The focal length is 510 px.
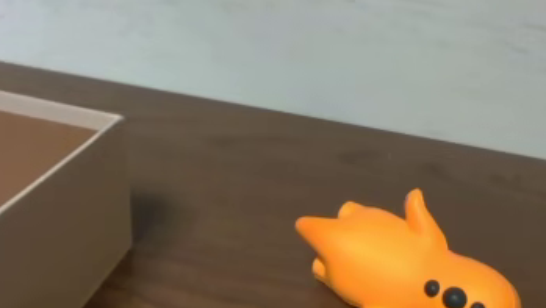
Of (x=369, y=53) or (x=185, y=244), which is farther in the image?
(x=369, y=53)

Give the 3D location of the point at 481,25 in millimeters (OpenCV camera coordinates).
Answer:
(229, -142, 542)

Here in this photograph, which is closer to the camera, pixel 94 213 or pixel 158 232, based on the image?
pixel 94 213

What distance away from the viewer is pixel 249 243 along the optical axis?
39.6cm

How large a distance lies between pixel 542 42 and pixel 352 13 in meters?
0.213

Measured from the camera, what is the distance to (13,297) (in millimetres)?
262

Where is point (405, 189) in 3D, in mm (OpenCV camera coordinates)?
(132, 36, 490)

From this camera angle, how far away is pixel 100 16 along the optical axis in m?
0.624

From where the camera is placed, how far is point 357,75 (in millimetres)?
595

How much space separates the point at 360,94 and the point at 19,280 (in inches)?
16.91

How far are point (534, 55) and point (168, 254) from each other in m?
0.443

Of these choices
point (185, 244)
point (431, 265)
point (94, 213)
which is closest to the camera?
point (431, 265)

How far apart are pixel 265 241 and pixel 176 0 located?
325mm

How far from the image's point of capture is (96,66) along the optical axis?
653 mm

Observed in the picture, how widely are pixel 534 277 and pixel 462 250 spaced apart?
0.061m

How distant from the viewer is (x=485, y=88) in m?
0.569

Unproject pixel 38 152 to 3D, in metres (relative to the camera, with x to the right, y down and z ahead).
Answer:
(-0.150, 0.000, 0.355)

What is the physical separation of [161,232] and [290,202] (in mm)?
114

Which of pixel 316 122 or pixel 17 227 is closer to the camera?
pixel 17 227

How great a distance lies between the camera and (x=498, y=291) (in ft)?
0.902

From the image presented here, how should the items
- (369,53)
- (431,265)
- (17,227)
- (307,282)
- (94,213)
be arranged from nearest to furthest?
1. (17,227)
2. (431,265)
3. (94,213)
4. (307,282)
5. (369,53)

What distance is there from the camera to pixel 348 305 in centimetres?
34.2

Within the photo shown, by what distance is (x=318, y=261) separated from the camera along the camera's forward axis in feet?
1.141
